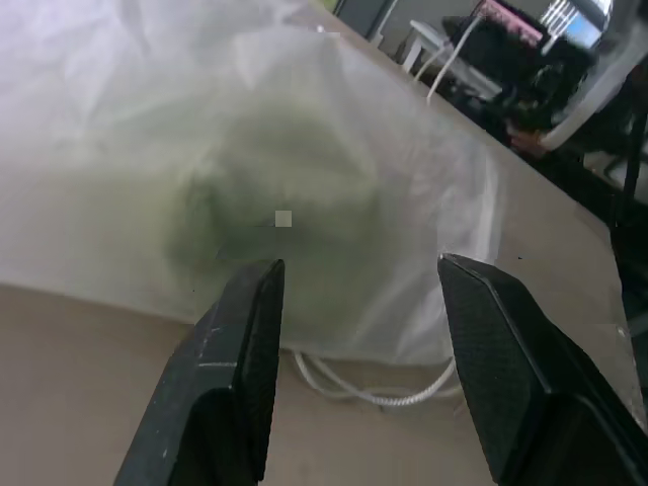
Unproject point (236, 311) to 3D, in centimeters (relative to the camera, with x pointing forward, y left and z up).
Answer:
(7.1, 1.6, -1.2)

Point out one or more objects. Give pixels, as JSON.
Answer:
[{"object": "towel", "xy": [273, 192]}]

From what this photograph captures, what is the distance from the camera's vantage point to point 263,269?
8.4 cm

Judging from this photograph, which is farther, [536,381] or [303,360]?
[303,360]

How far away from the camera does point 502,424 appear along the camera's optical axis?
0.223ft

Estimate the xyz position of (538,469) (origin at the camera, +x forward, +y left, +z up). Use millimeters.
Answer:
(63, -33, -35)

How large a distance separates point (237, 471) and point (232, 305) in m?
0.03

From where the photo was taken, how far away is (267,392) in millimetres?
75

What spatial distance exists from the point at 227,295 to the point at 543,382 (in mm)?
54

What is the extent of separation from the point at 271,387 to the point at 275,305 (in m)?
0.02

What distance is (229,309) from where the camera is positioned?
72mm

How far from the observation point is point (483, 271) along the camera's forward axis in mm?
83

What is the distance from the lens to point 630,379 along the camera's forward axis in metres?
0.31

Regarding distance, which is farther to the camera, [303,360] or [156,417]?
[303,360]

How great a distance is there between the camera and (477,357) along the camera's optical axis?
0.257 feet

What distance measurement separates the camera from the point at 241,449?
65mm

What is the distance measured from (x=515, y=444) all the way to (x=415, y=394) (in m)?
0.14
